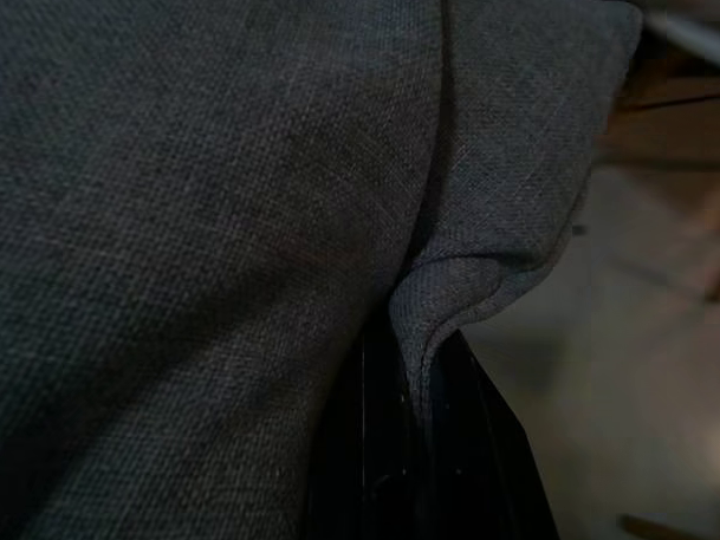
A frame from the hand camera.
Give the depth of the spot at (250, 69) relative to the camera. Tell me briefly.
That's 0.061 m.
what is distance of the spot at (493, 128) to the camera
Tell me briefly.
That's 0.088 m.
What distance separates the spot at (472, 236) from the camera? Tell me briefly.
Close to 0.085 m.
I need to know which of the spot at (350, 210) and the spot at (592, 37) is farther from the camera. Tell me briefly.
The spot at (592, 37) is further away.
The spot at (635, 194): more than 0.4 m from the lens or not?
yes
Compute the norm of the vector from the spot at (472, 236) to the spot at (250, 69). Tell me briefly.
Estimated: 0.046 m.
